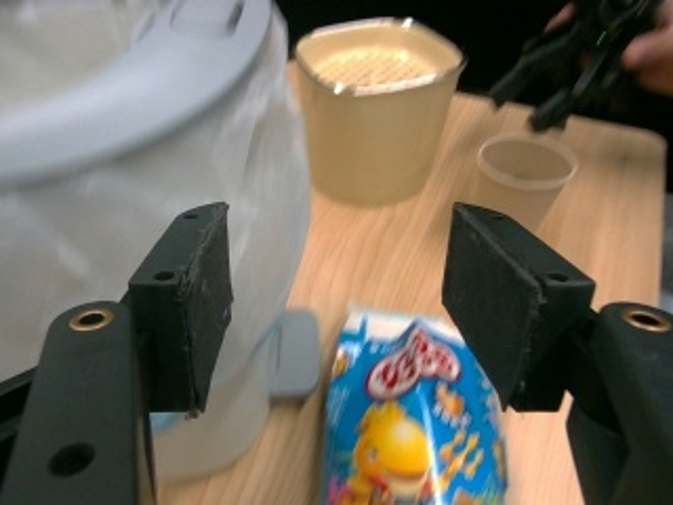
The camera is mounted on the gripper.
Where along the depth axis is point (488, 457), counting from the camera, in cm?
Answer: About 25.9 cm
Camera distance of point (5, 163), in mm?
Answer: About 101 mm
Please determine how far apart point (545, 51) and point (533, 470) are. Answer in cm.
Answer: About 37.3 cm
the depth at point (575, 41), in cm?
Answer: About 43.8 cm
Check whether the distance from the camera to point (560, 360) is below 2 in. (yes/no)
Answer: No
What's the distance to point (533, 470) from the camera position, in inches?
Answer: About 11.5 in
